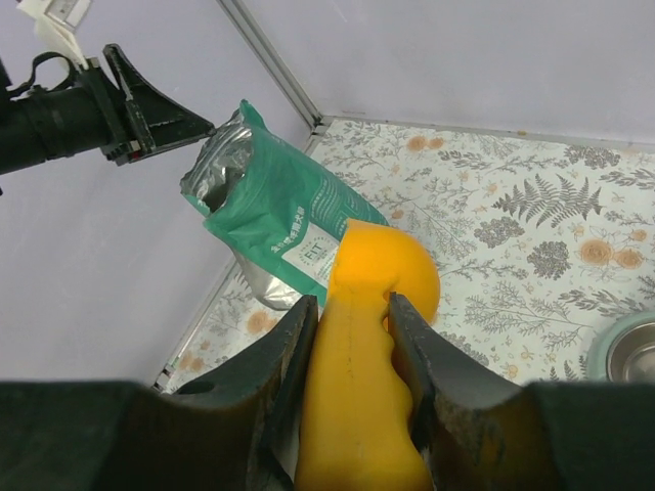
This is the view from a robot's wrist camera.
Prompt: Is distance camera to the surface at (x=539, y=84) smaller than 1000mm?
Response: Yes.

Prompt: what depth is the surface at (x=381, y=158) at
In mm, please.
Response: 879mm.

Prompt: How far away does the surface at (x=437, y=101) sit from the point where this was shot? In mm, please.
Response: 806mm.

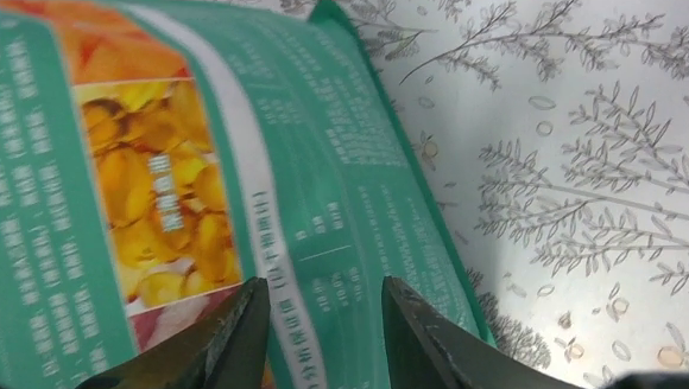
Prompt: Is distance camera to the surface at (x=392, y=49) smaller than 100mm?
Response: No.

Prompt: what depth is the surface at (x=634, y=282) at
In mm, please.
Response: 215mm.

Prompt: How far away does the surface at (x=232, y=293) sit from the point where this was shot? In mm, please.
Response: 128mm.

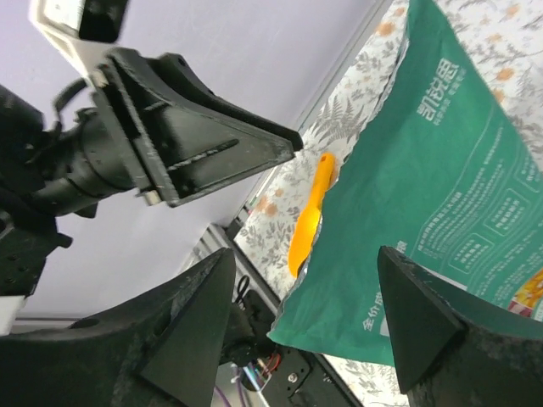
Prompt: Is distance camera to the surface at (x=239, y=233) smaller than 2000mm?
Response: Yes.

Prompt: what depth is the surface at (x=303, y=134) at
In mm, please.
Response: 747mm.

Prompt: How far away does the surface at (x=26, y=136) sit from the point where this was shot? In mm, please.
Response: 261mm.

